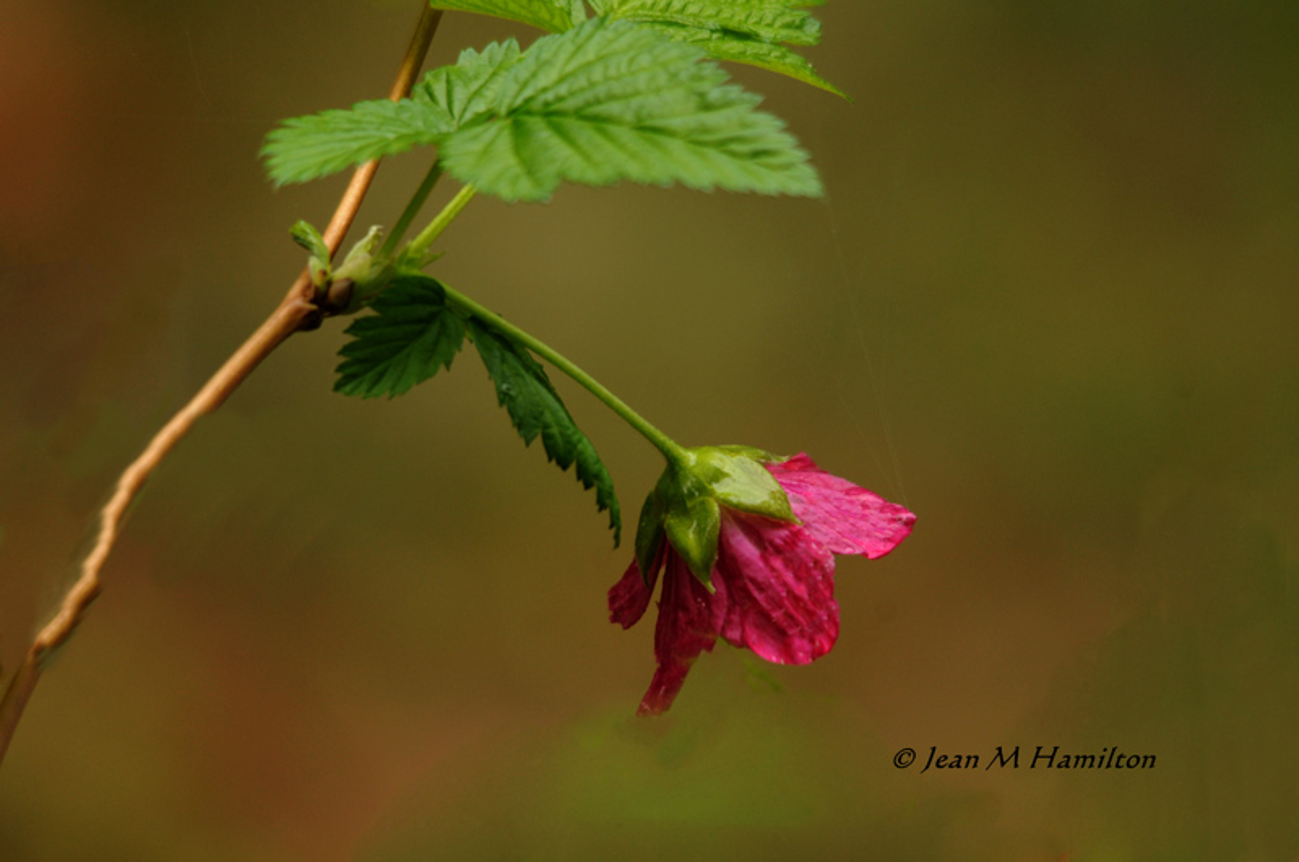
Q1. Would you mind estimating how wide the green sepal located at column 742, row 481 is, in mm? Number only.
A1. 7

Q2. Find the distance between the green sepal located at column 742, row 481 and the camera. I need it in mm. Number only.
A2. 121

Q3. Length of the green sepal located at column 742, row 481 (longest side), in mm? Number only.
A3. 13

Q4. How far should the jaws open to grab the pink flower, in mm? Number only.
A4. 29

Q5. What is the direct line distance between the pink flower located at column 749, row 565 and the green sepal located at column 742, row 481, in mm? Number only.
A5. 9

